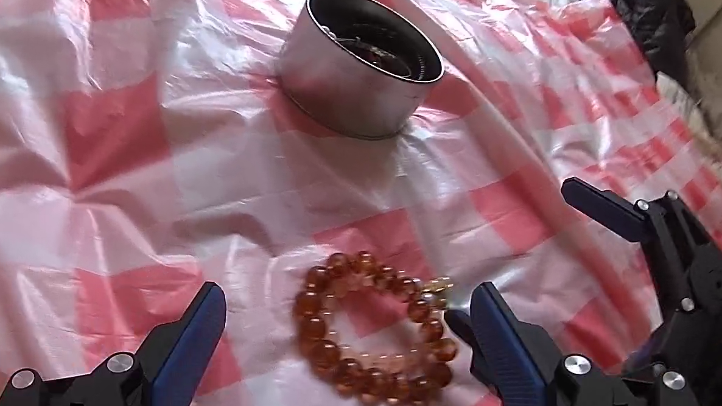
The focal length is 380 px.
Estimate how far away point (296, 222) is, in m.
0.17
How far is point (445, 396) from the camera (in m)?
0.14
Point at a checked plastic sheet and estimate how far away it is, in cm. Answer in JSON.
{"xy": [44, 97], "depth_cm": 14.3}
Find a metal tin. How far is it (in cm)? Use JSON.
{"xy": [358, 70], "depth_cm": 19.0}
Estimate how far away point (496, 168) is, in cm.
25.8
